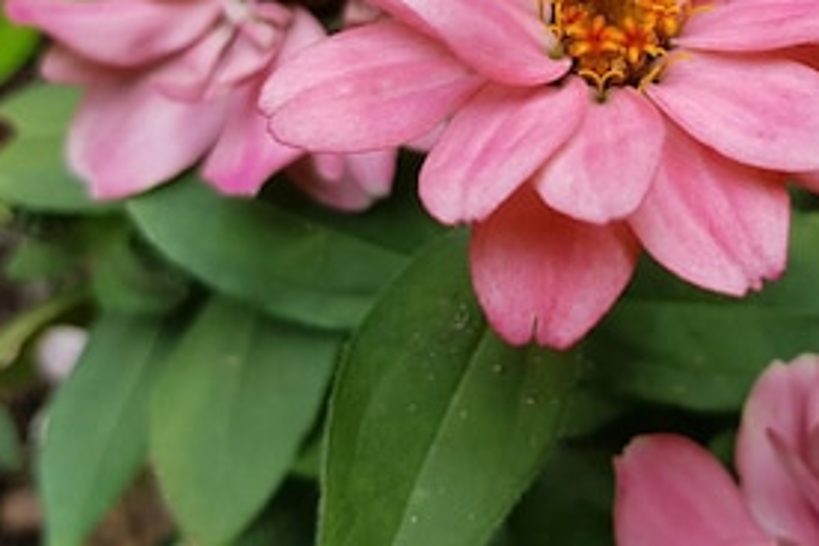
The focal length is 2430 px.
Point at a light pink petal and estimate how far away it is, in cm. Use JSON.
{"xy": [796, 7], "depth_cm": 22.0}
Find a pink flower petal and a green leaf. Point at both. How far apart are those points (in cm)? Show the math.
Pink flower petal: at (366, 90), depth ~ 21.7 cm
Green leaf: at (746, 327), depth ~ 26.0 cm
Gap across the image ~ 4.5 cm
Depth gap = 26.0 - 21.7 = 4.3 cm
Distance = sqrt(gap across the image**2 + depth gap**2) = sqrt(4.5**2 + 4.3**2) = 6.2 cm
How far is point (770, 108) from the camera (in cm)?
21.6
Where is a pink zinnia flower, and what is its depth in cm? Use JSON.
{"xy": [606, 37], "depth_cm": 22.5}
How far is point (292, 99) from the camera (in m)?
0.21
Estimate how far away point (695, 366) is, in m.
0.26
